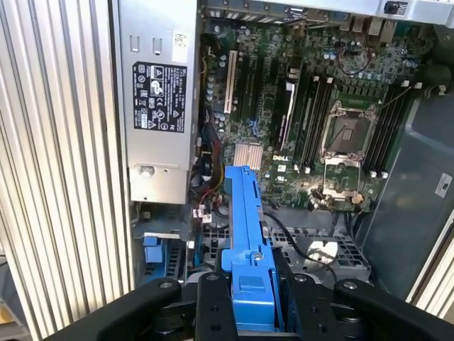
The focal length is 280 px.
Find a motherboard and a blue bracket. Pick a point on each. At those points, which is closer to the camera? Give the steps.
Motherboard: at (306, 101), depth ≈ 42.3 cm
Blue bracket: at (248, 258), depth ≈ 14.9 cm
Depths: 14.9 < 42.3
Answer: blue bracket
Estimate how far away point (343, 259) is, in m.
0.493
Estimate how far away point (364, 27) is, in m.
0.375
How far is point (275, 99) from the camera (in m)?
0.424
